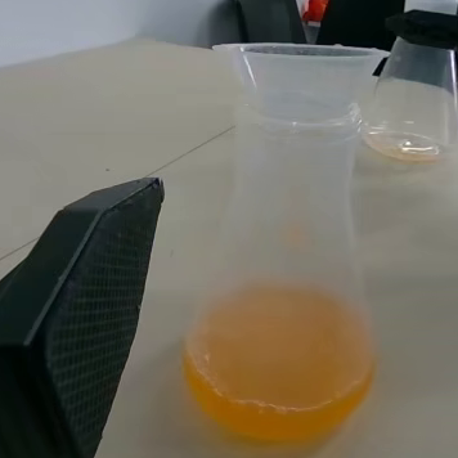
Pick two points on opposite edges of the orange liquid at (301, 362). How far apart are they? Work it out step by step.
Actual size ~ 8.2 cm
Edges: (184, 362), (372, 362)
Apparent size = 372 - 184 = 188 px
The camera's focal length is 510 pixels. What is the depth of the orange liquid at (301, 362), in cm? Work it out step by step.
Distance = focal length * actual size / apparent size = 510 * 8.2 / 188 = 22.2 cm
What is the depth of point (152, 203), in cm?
9.2
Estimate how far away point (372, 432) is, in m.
0.210
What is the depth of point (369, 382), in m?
0.223
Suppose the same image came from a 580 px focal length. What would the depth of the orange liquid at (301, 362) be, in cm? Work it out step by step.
Distance = focal length * actual size / apparent size = 580 * 8.2 / 188 = 25.3 cm
